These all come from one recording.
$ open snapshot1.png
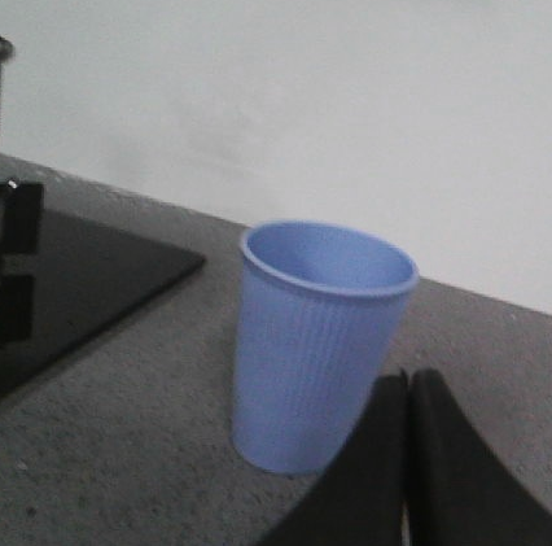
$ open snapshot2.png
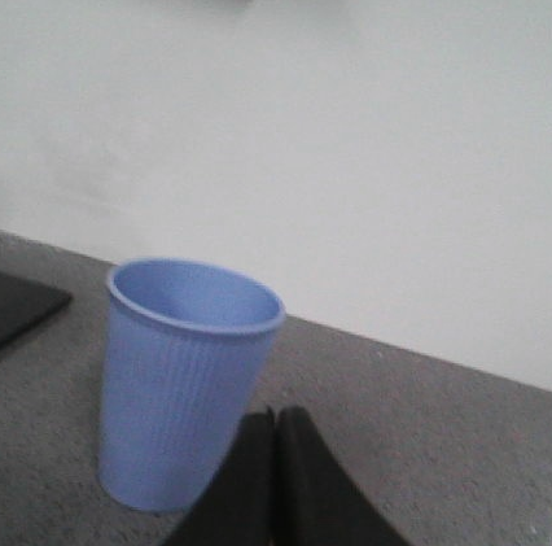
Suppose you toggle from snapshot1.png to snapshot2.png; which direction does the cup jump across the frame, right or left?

left

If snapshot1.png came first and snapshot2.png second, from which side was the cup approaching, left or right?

right

